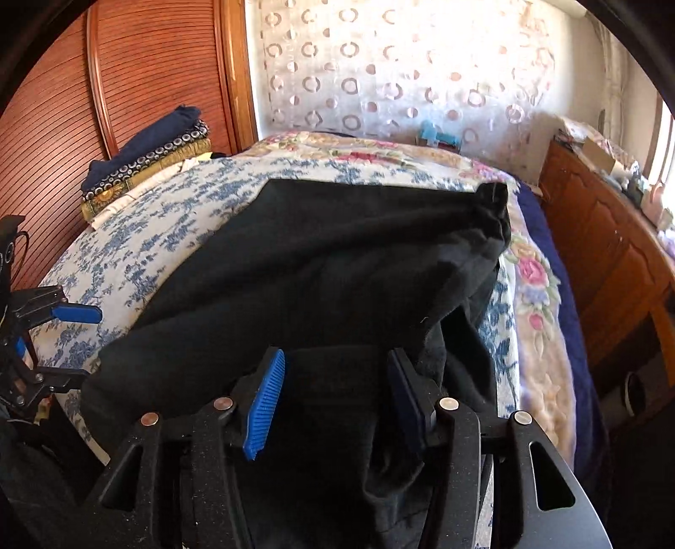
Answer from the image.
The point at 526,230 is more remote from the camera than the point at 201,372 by 587 mm.
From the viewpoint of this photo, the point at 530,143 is 1257 mm away.
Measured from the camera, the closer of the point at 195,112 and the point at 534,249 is the point at 195,112.
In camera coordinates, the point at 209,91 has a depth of 890 mm.
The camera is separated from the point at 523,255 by 613 mm.
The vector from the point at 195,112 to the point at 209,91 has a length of 851 mm.
